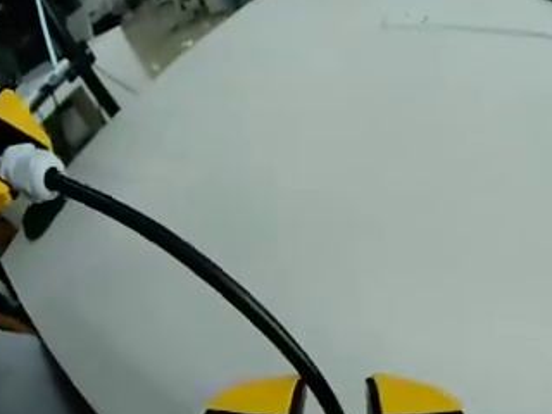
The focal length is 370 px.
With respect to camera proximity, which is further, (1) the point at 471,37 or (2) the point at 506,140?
(1) the point at 471,37

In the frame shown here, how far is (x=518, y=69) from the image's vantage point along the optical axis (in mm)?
310

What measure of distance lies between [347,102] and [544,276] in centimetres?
26.9

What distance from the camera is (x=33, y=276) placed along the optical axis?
0.407 m

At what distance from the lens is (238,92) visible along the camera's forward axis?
1.619 feet

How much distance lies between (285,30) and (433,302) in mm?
561

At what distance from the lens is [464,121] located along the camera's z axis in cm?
29.2

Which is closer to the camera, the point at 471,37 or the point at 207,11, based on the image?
the point at 471,37

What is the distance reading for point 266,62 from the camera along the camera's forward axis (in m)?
0.530

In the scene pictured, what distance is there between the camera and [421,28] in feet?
1.451

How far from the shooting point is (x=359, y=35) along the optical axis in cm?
48.7

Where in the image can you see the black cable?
(230,287)

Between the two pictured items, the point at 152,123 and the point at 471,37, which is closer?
the point at 471,37

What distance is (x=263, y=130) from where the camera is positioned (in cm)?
40.1

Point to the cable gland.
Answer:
(33, 181)

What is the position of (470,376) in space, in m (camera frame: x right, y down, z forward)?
(0.104, 0.095, 0.165)

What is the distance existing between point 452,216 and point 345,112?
175 mm

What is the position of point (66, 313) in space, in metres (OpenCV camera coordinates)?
(-0.227, 0.112, 0.333)

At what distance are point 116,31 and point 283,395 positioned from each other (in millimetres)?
2095
